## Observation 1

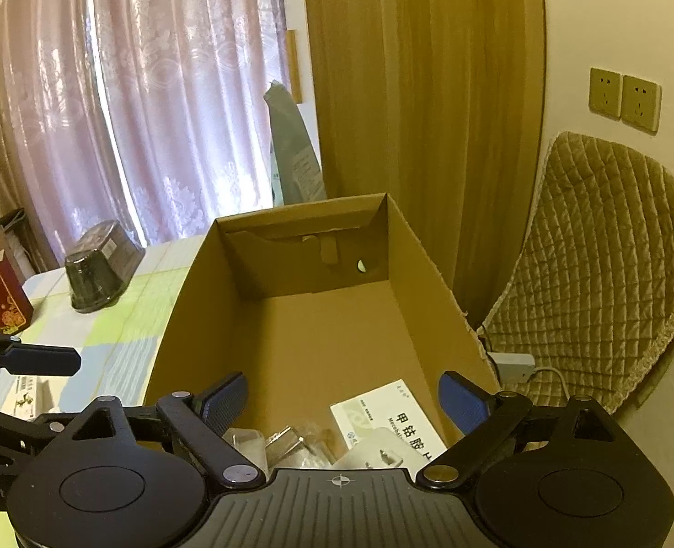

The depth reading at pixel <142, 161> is 127.6 cm.
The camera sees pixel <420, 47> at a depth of 50.9 cm.
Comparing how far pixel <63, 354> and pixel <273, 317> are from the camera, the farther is pixel <273, 317>.
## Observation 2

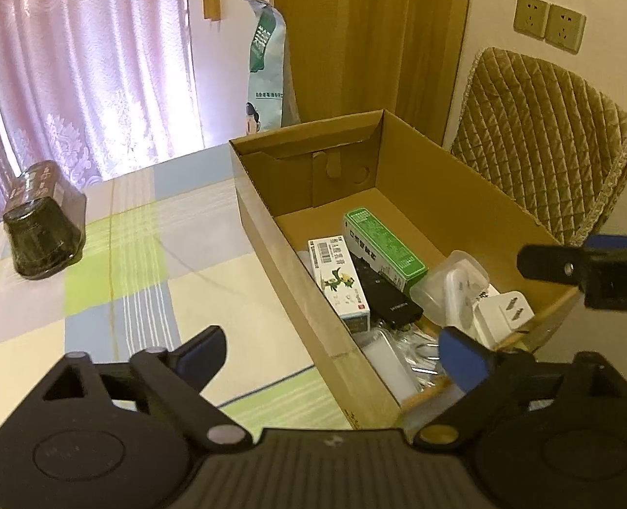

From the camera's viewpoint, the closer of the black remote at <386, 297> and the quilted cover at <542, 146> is the black remote.
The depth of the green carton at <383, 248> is 36.9 cm.
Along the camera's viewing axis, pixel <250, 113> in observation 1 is 125.4 cm out.
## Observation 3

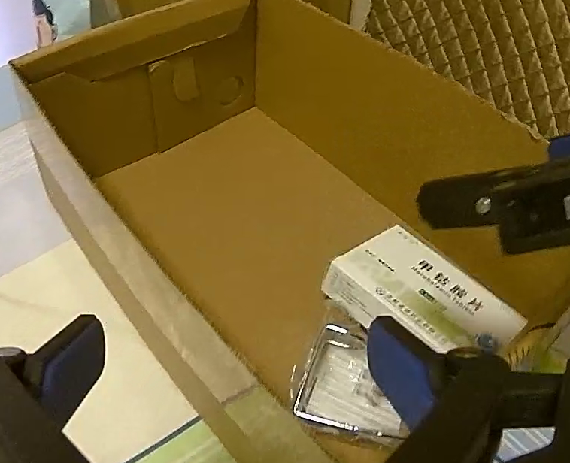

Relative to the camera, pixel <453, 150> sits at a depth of 34.8 cm.
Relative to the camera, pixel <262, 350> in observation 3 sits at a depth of 34.5 cm.
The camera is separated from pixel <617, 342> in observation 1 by 40.8 cm.
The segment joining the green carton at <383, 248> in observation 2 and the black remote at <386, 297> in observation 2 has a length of 5.4 cm.
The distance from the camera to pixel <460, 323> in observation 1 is 21.4 cm.
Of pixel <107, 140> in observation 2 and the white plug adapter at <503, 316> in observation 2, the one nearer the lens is the white plug adapter at <503, 316> in observation 2.
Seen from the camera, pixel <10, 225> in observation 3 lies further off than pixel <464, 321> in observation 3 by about 7.4 cm.
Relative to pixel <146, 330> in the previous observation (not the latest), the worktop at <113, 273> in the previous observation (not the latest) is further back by 5.6 cm.
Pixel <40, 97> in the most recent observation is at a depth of 35.2 cm.
